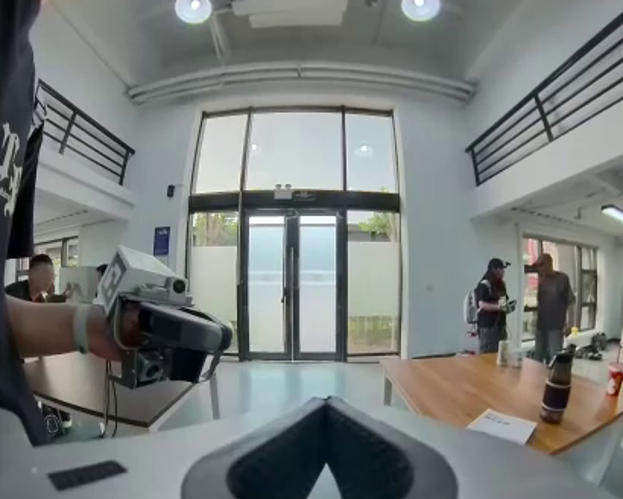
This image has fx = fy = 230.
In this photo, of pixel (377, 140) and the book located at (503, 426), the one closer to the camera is the book located at (503, 426).
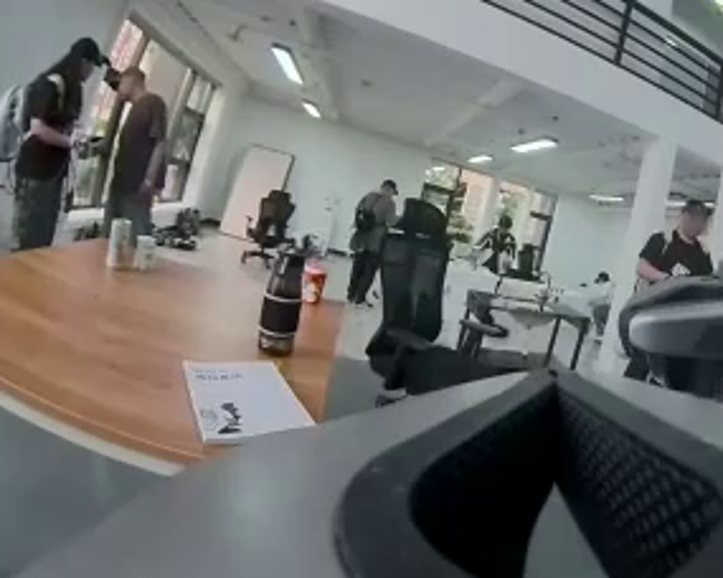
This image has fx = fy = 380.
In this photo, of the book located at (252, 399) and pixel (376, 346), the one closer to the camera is the book located at (252, 399).
